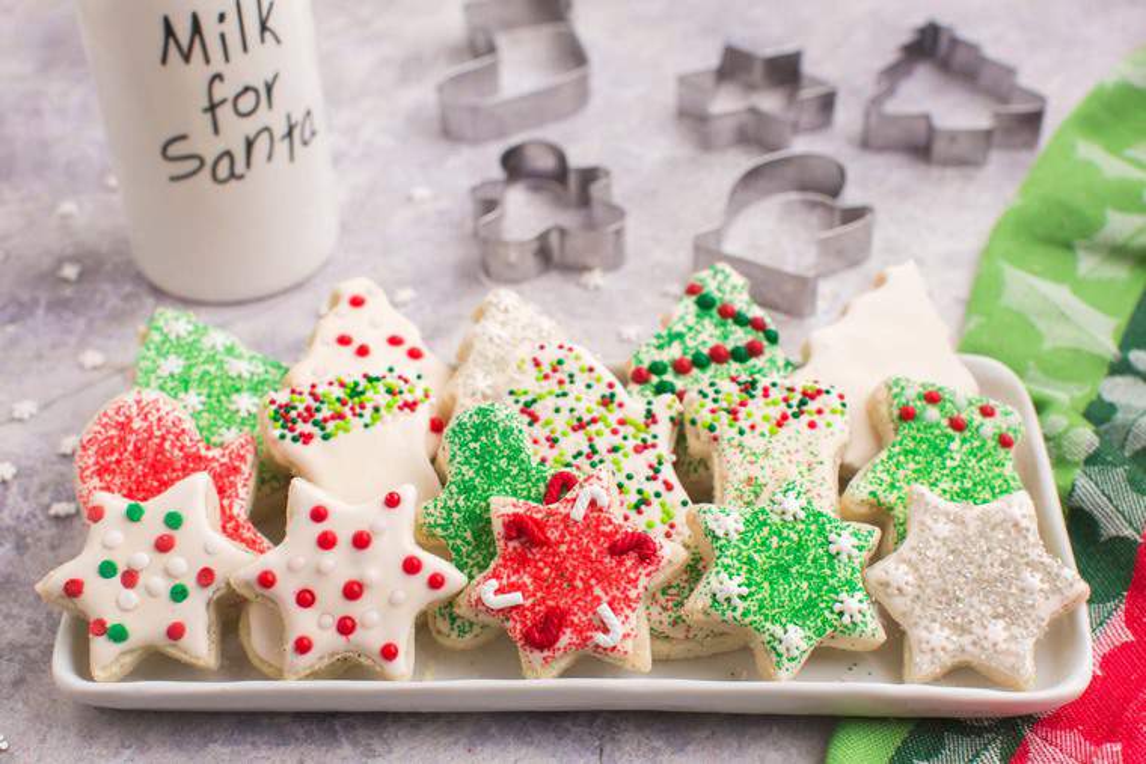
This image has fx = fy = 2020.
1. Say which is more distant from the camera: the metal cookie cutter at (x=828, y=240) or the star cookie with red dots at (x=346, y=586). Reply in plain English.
Checking the metal cookie cutter at (x=828, y=240) against the star cookie with red dots at (x=346, y=586), the farther from the camera turns out to be the metal cookie cutter.
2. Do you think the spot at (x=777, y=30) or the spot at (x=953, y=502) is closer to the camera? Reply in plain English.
The spot at (x=777, y=30) and the spot at (x=953, y=502) differ in depth, and the closer of them is the spot at (x=953, y=502).
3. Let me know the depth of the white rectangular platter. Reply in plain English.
The depth of the white rectangular platter is 562 millimetres.
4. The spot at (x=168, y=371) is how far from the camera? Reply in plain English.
In camera coordinates, the spot at (x=168, y=371) has a depth of 627 millimetres.
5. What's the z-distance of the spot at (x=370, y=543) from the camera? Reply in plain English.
The picture puts the spot at (x=370, y=543) at a depth of 572 millimetres.
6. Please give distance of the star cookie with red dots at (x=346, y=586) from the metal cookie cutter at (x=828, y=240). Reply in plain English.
A string stretched from the star cookie with red dots at (x=346, y=586) to the metal cookie cutter at (x=828, y=240) would measure 248 millimetres.
